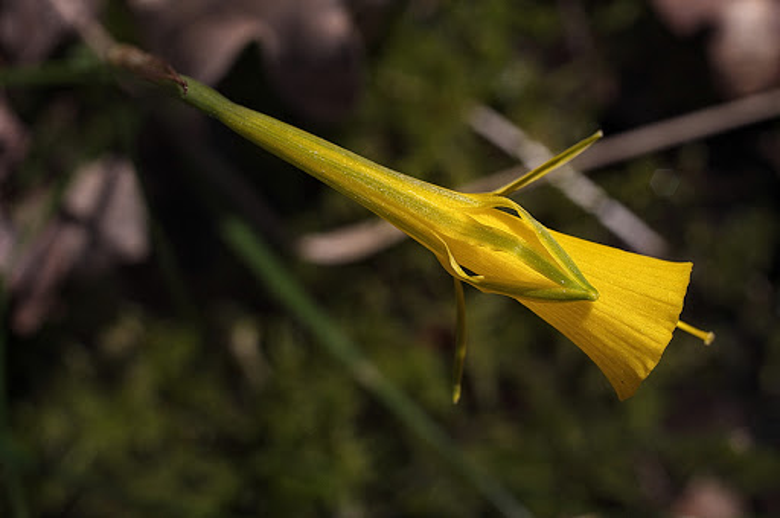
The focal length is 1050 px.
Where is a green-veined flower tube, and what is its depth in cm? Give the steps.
Position in the image: (497, 247)
Endpoints: (182, 92), (693, 329)
Apparent size = sqrt((693 - 182)**2 + (329 - 92)**2) = 563 px
Real size ~ 3.8 cm
Distance from the camera = focal length * real size / apparent size = 1050 * 3.8 / 563 = 7.1 cm
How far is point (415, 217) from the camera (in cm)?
7.1
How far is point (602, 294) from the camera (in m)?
0.071
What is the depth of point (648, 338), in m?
0.069
